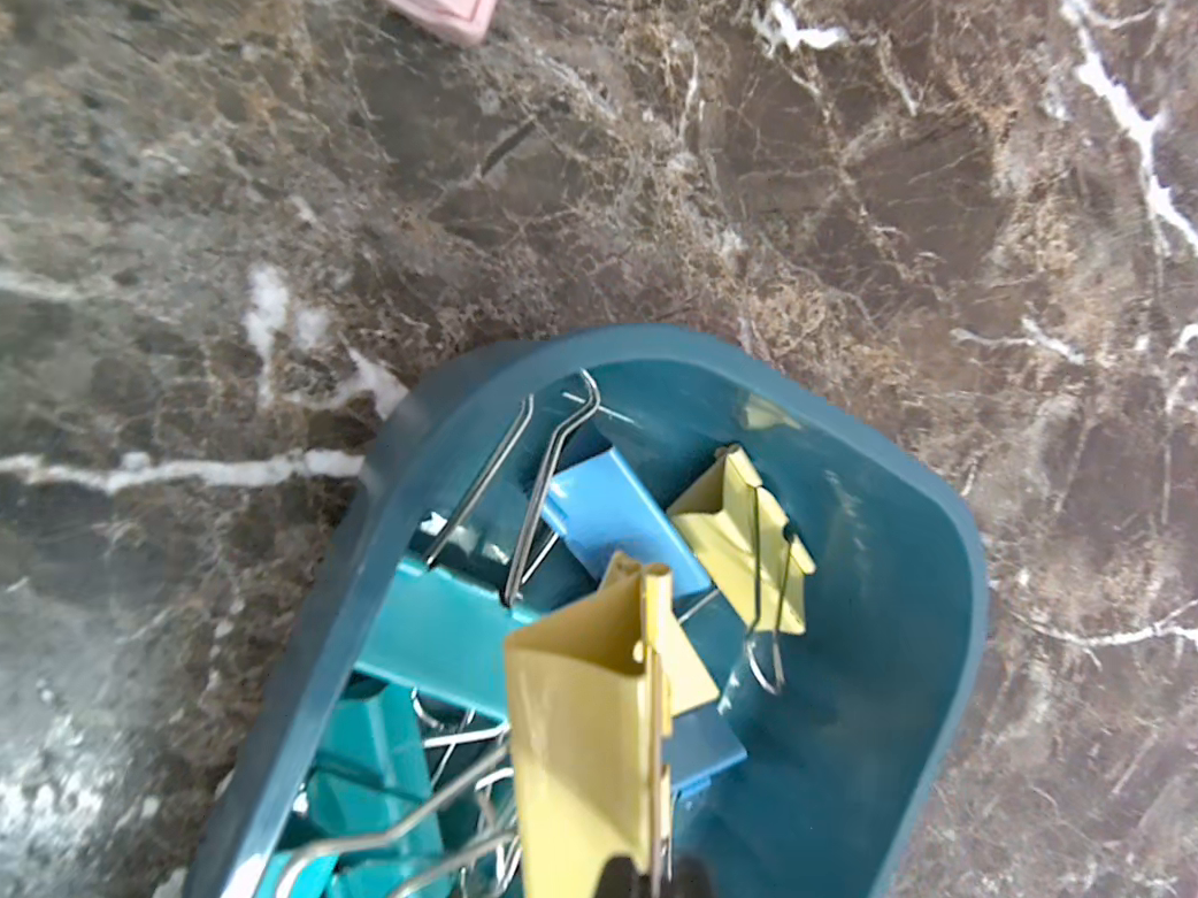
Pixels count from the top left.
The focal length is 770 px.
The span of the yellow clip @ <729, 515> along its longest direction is 2.1 inches.
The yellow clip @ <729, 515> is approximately 1.1 inches in width.
